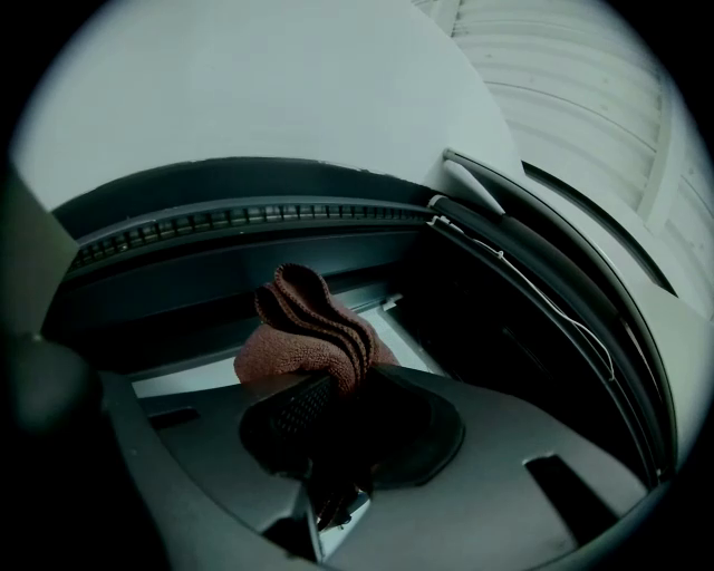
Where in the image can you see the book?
not in view
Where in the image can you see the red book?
not in this picture
